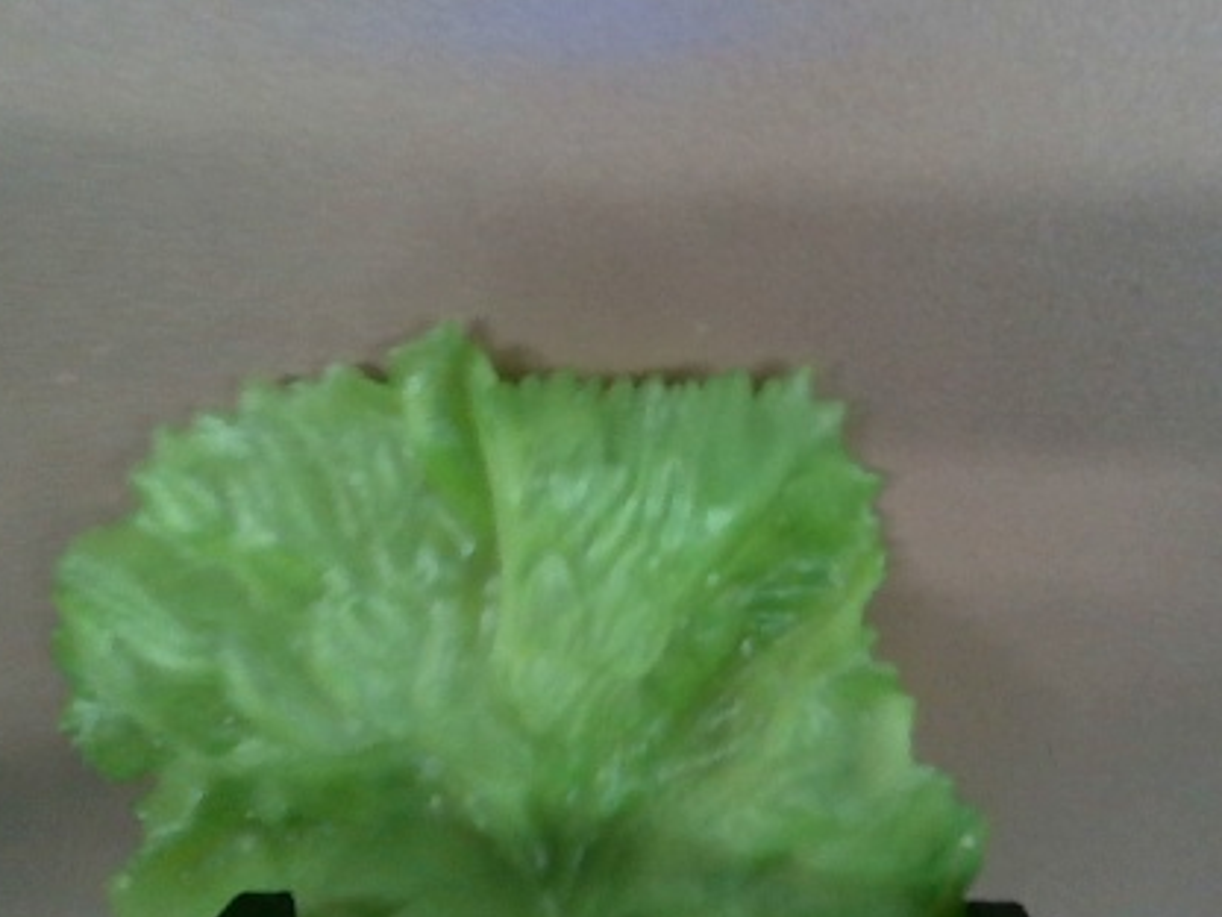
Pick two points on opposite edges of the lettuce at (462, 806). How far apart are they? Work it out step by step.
Physical span ≈ 10.6 cm
Edge pixels: (118, 913), (891, 675)
Span in the image = √((891 - 118)² + (913 - 675)²) = 809 px
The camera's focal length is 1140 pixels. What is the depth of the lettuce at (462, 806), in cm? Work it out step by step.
Depth = focal length · physical span / span in the image = 1140 · 10.6 / 809 = 14.9 cm
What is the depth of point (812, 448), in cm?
13.7
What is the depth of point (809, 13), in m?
0.128
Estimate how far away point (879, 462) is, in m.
0.147
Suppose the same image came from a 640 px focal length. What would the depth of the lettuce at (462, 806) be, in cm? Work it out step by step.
Depth = focal length · physical span / span in the image = 640 · 10.6 / 809 = 8.4 cm
